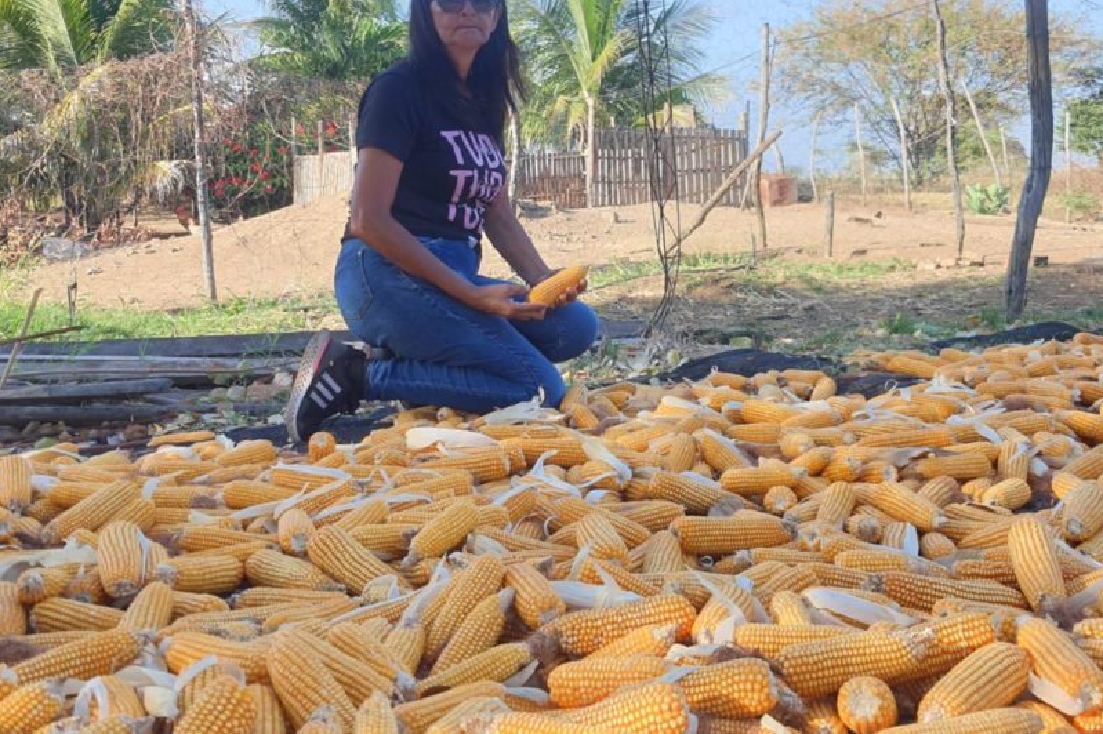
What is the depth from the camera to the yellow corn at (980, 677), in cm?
143.7
